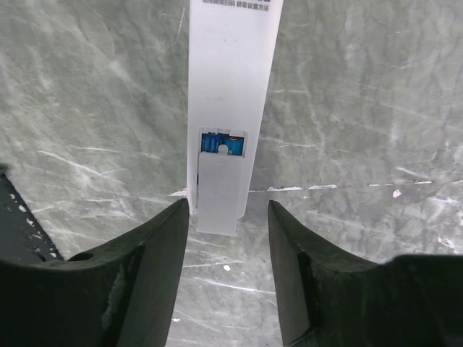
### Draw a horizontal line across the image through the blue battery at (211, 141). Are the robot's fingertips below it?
yes

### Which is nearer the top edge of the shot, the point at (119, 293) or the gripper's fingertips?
the gripper's fingertips

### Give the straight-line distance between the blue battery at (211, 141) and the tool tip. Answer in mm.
approx. 35mm

